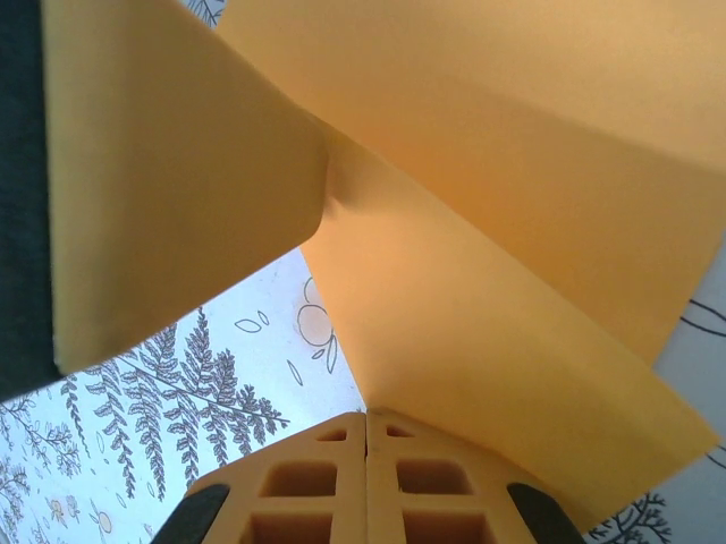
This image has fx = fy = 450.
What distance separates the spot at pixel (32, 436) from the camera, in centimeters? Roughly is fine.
About 20 centimeters
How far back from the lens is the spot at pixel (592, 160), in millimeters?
About 66 millimeters
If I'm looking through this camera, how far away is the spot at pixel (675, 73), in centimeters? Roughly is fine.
About 6 centimeters
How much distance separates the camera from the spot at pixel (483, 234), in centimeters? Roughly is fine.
About 8 centimeters
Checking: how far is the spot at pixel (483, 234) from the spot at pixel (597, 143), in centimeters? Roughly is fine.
About 2 centimeters
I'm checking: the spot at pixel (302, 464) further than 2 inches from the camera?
Yep
